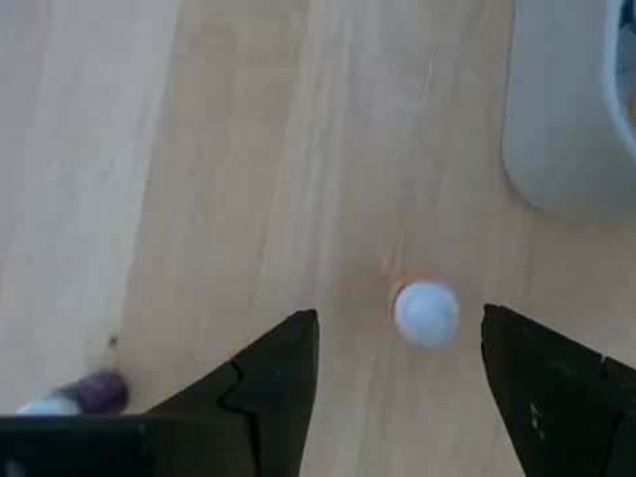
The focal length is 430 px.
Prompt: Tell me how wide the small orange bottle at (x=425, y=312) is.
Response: 1.9 centimeters, roughly.

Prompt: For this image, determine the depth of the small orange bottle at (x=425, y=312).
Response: 11.7 centimeters.

